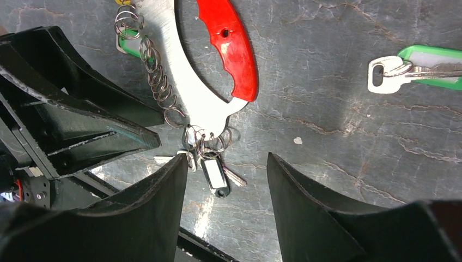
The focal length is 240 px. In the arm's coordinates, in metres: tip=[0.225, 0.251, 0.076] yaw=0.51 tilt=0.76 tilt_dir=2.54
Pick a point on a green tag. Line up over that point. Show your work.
Green tag: at (425, 55)
Spot straight below the gripper: (256, 136)
Offset right in the image ≈ 0.113 m
Offset up in the image ≈ 0.064 m
Image right, in the arm's axes = (cos(yaw), sin(yaw)) = (cos(0.51), sin(0.51)) = (0.873, 0.488)
Image up, in the arm's axes = (-sin(yaw), cos(yaw)) = (-0.488, 0.873)
Move = offset right × image right + offset up × image up = 0.113 × (0.873, 0.488) + 0.064 × (-0.488, 0.873) = (0.067, 0.111) m
Goal = tip + move = (0.225, 0.251) + (0.067, 0.111) = (0.292, 0.362) m
Distance to move = √(0.067² + 0.111²) = 0.130 m
Lined up before the move (within 0.02 m)? 0.130 ≥ 0.02, so no
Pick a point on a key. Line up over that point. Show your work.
Key: at (400, 73)
Spot straight below the gripper: (256, 136)
Offset right in the image ≈ 0.097 m
Offset up in the image ≈ 0.053 m
Image right, in the arm's axes = (cos(yaw), sin(yaw)) = (cos(0.51), sin(0.51)) = (0.873, 0.488)
Image up, in the arm's axes = (-sin(yaw), cos(yaw)) = (-0.488, 0.873)
Move = offset right × image right + offset up × image up = 0.097 × (0.873, 0.488) + 0.053 × (-0.488, 0.873) = (0.059, 0.094) m
Goal = tip + move = (0.225, 0.251) + (0.059, 0.094) = (0.284, 0.345) m
Distance to move = √(0.059² + 0.094²) = 0.111 m
Lined up before the move (within 0.02 m)? 0.111 ≥ 0.02, so no
